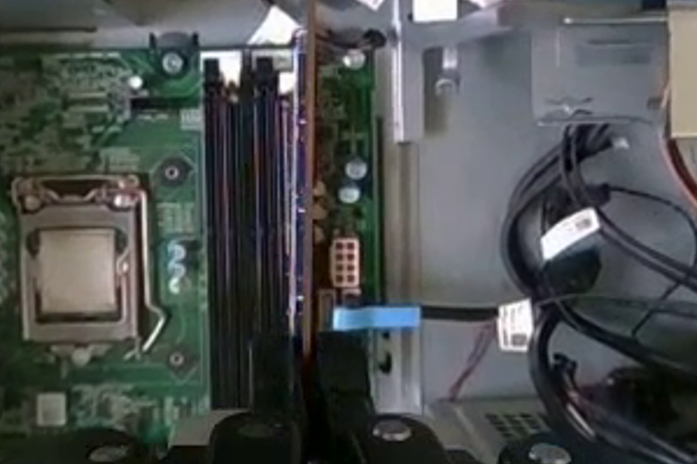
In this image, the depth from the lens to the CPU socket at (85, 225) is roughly 14.3 inches.
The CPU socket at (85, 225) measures 1.9 inches across.
